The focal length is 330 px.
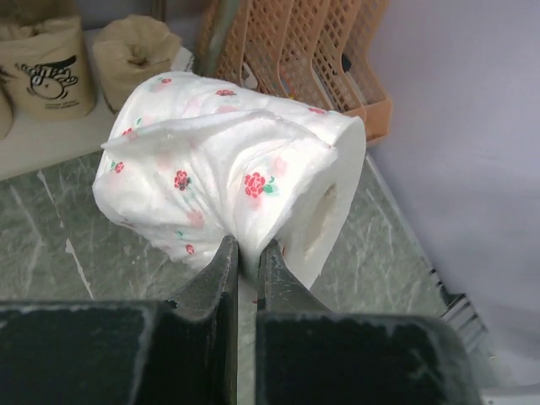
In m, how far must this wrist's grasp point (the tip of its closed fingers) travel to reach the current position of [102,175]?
0.089

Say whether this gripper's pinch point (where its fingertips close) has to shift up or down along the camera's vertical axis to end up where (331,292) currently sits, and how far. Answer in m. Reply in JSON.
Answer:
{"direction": "down", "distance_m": 0.144}

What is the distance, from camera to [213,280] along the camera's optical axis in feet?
0.304

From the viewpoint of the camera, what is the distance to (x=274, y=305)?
0.242 ft

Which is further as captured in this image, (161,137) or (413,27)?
(413,27)

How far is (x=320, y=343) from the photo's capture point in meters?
0.031

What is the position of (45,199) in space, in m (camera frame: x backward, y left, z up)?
(-0.490, 0.336, 0.008)

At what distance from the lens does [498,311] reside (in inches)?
26.39

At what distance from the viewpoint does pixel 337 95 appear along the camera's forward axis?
0.723 m

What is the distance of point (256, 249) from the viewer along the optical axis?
0.125 meters

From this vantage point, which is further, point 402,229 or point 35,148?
point 402,229

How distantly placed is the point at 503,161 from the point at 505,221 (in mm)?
113

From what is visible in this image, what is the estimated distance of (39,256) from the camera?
1.525ft

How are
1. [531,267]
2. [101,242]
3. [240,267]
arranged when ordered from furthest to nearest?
[531,267], [101,242], [240,267]

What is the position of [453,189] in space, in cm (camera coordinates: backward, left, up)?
(-66.2, -37.2, 3.1)

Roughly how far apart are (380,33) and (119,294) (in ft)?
2.274

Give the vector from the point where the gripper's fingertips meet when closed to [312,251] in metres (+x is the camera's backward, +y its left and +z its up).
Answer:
(-0.035, -0.023, -0.007)

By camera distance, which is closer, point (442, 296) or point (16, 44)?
point (16, 44)

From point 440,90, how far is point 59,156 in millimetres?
652

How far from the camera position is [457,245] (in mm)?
696

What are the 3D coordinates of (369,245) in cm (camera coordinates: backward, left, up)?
(-68.1, -20.6, -8.3)

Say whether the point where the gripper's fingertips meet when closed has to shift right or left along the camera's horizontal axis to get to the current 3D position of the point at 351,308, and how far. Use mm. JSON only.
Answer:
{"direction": "right", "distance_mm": 153}

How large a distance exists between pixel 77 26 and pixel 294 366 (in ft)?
1.568

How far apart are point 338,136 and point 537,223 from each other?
600 millimetres

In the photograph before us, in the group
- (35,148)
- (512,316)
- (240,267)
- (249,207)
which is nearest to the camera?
(240,267)

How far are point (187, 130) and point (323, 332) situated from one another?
0.122m

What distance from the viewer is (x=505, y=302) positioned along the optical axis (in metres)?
0.650
